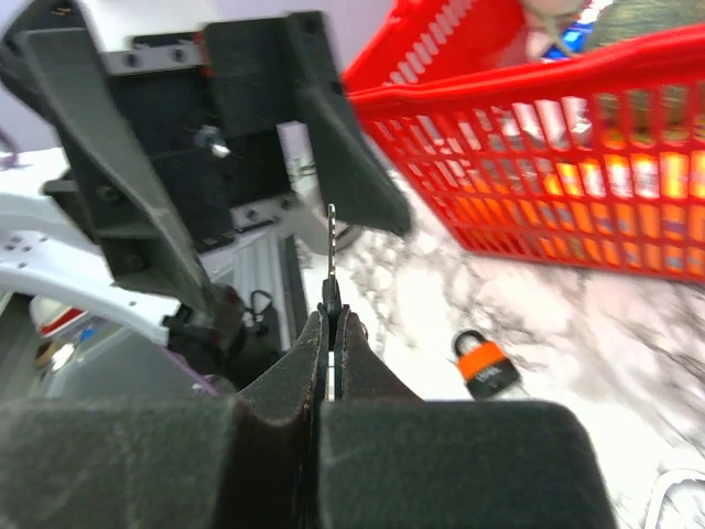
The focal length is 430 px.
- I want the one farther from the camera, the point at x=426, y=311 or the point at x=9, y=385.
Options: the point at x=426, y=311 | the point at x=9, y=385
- the point at x=9, y=385
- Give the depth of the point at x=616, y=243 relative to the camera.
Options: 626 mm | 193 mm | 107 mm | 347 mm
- 347 mm
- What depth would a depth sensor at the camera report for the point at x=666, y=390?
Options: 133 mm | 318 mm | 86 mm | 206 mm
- 318 mm
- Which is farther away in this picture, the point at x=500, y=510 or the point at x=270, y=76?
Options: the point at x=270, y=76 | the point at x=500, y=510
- the point at x=270, y=76
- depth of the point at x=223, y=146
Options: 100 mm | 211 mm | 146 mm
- 211 mm
